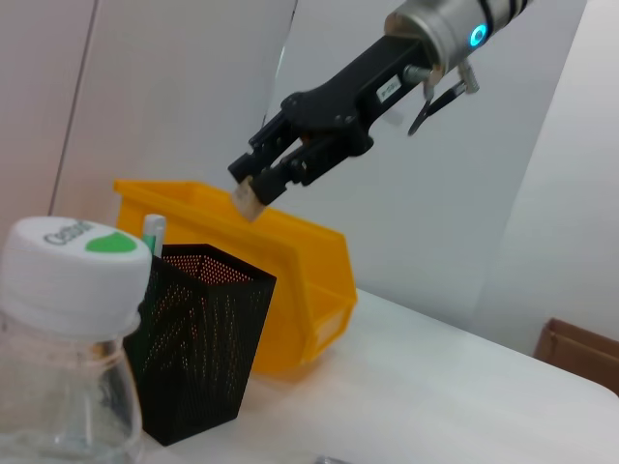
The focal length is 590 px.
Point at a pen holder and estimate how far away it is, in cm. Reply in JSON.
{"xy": [205, 306], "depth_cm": 35.7}
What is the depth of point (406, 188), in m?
0.904
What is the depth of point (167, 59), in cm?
67.0
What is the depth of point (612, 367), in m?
2.434
